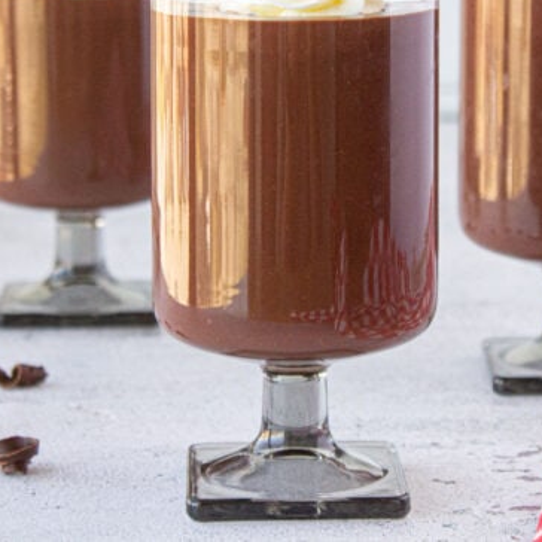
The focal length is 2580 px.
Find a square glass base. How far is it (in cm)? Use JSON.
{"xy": [294, 483], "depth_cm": 69.2}
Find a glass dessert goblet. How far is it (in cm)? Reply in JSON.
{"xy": [295, 221], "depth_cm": 67.0}
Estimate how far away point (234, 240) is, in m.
0.674
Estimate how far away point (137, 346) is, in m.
0.828
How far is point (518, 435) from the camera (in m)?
0.740
